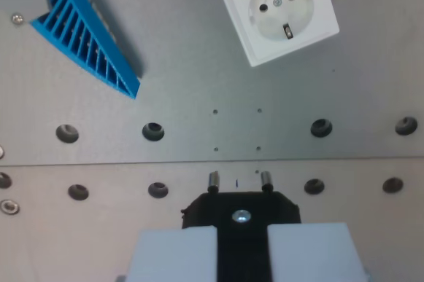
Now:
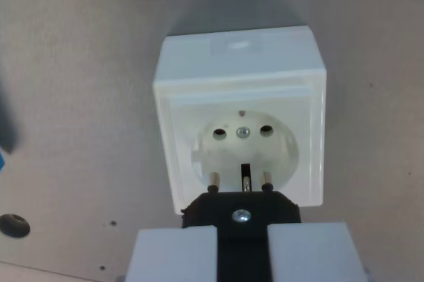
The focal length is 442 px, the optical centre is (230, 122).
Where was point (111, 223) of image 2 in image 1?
[214, 112]
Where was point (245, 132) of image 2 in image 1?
[278, 1]
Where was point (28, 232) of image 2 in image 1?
[163, 134]
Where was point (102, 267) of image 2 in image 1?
[216, 148]
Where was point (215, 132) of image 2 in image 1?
[260, 8]
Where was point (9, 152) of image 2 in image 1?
[141, 77]
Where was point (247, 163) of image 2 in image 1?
[286, 23]
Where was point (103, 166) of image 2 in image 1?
[199, 70]
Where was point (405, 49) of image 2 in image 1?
out of view
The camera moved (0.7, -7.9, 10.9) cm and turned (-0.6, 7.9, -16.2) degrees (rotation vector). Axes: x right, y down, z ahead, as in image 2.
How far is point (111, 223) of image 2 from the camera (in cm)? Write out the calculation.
Same point in image 1: (214, 112)
Lens distortion: small
With the camera's turn undone = (214, 112) rotated by (0.6, -7.9, 16.2) degrees = (157, 94)
Shift in y = 94 - 223 = -129 px
Pixels from centre = 94 - 122 = -28 px
Depth = (focal length · move down - pixels from centre · move ahead) / shift = (442 · (-7.9) - (-28) · 10.9) / (-129) = (-3491.8 - (-305.2)) / (-129) = -3186.6 / (-129) = 24.7 cm
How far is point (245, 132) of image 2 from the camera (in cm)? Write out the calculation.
Same point in image 1: (278, 1)
Lens distortion: small
With the camera's turn undone = (278, 1) rotated by (0.6, -7.9, 16.2) degrees = (250, 7)
Shift in y = 7 - 132 = -125 px
Pixels from centre = 7 - 122 = -115 px
Depth = (focal length · move down - pixels from centre · move ahead) / shift = (442 · (-7.9) - (-115) · 10.9) / (-125) = (-3491.8 - (-1253.5)) / (-125) = -2238.3 / (-125) = 17.9 cm
